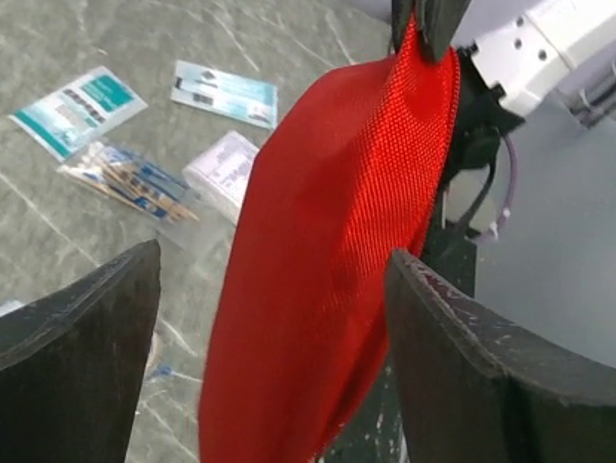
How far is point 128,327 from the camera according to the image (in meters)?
0.123

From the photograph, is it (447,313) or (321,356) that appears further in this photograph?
(321,356)

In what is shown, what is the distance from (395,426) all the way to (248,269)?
309 mm

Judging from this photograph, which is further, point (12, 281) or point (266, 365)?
point (12, 281)

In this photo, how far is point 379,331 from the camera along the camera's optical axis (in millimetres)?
169

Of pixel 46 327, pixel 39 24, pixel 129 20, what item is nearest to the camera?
pixel 46 327

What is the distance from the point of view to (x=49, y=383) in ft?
0.276

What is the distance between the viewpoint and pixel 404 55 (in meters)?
0.162

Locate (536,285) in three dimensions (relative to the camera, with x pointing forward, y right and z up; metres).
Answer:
(0.596, 0.231, -0.054)

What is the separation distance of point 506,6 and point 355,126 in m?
0.677

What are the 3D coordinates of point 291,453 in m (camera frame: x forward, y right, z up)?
(0.167, -0.005, -0.062)

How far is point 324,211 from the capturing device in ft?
0.546

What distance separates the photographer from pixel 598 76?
774mm

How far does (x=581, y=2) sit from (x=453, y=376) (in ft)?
1.399

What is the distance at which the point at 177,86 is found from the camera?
1.762 ft

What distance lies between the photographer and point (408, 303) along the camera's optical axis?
0.118 metres

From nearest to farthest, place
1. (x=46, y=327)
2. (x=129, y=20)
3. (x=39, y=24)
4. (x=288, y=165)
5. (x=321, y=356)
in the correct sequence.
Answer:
(x=46, y=327)
(x=321, y=356)
(x=288, y=165)
(x=39, y=24)
(x=129, y=20)

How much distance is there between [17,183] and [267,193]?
31.3cm

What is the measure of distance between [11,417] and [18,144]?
42.7 centimetres

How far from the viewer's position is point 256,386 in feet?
0.576

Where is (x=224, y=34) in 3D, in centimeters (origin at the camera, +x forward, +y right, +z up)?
(60.3, -8.8, 20.9)

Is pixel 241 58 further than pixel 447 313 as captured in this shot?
Yes

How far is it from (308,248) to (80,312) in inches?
3.19
